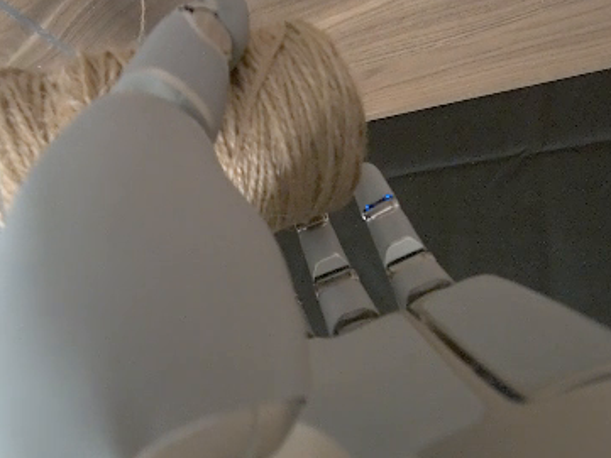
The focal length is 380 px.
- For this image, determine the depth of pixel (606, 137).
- 405 mm
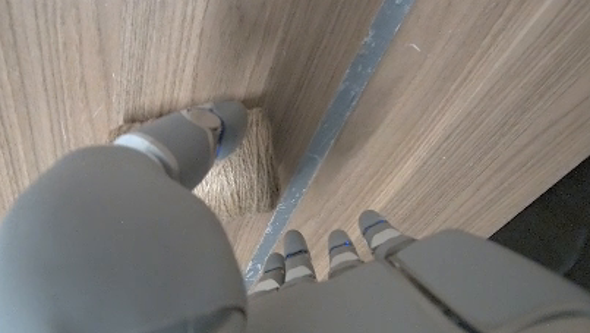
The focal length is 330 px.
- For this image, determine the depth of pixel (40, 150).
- 224 mm
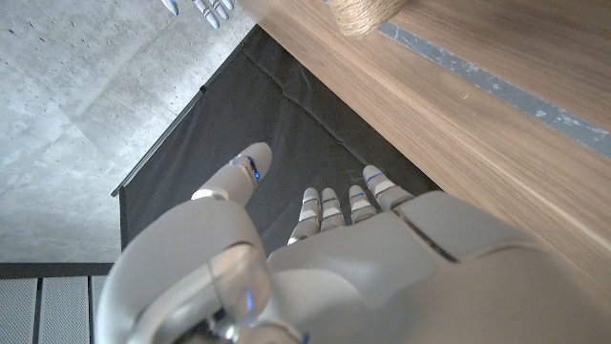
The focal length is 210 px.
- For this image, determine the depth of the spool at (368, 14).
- 177 mm
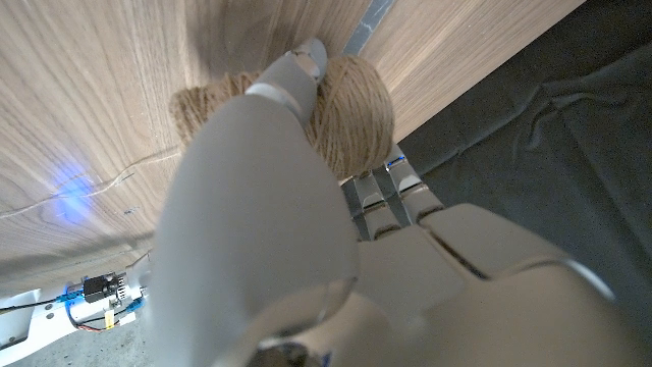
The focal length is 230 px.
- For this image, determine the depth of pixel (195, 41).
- 150 mm
